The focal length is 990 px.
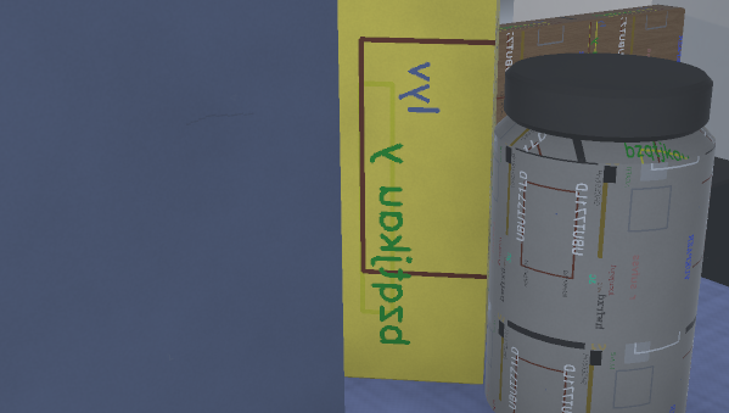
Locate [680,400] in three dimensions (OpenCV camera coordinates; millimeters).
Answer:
(102, 62, 311)

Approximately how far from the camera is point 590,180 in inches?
10.87

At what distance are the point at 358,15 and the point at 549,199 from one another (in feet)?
0.29

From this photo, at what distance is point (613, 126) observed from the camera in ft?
0.89

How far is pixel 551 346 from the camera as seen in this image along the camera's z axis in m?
0.30

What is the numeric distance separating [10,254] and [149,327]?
0.128 feet

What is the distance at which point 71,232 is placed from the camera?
0.22 metres

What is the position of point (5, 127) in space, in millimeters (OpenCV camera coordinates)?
(-73, -16, 205)

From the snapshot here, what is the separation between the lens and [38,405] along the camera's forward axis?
0.741ft

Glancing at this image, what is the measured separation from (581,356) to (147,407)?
0.13m

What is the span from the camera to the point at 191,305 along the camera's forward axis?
24.4 cm

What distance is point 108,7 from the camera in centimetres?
21.2

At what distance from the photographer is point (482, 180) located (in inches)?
12.93

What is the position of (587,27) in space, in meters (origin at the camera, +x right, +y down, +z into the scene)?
(0.492, -0.396, 2.158)

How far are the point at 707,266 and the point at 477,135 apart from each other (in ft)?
4.01

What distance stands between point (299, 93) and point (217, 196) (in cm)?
3.3

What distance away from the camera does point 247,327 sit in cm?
25.6
